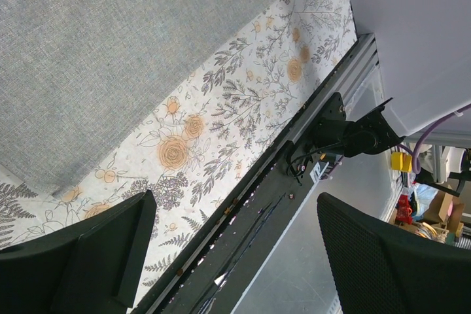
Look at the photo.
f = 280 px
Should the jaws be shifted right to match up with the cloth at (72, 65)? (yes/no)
No.
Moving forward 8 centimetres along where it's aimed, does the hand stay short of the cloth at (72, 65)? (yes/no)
Yes.
